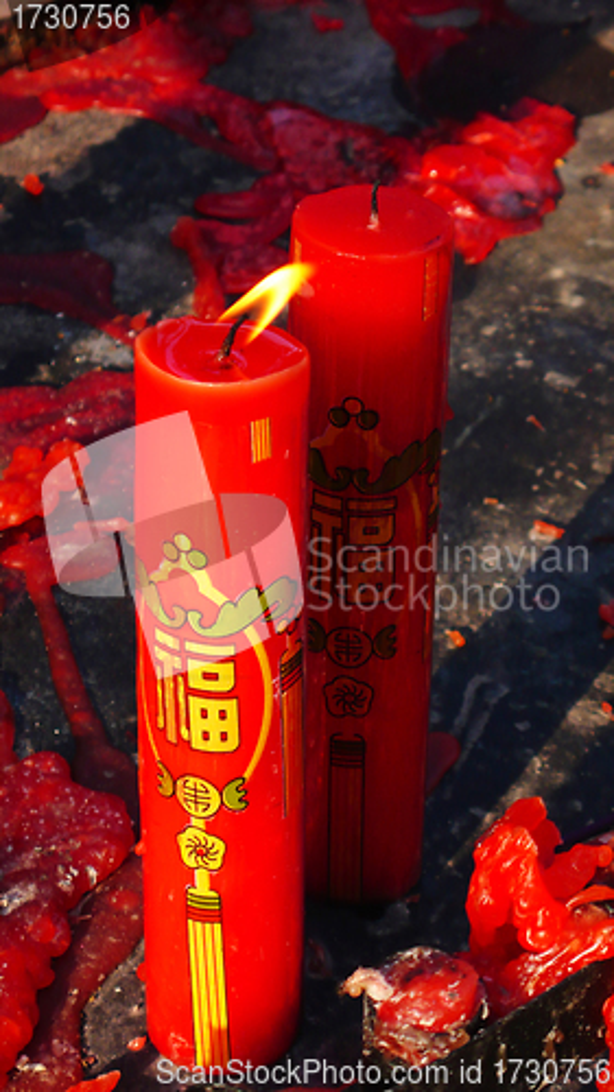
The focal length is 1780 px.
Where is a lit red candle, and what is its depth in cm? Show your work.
Position in the image: (221, 686)
Edge pixels: (221, 326), (221, 1060)
Span in the image = 1060 - 326 = 734 px
Real span ≈ 21.0 cm
Distance = focal length × real span / span in the image = 1780 × 21.0 / 734 = 50.9 cm
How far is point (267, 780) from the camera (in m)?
0.523
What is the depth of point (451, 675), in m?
0.739
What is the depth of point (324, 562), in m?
0.568
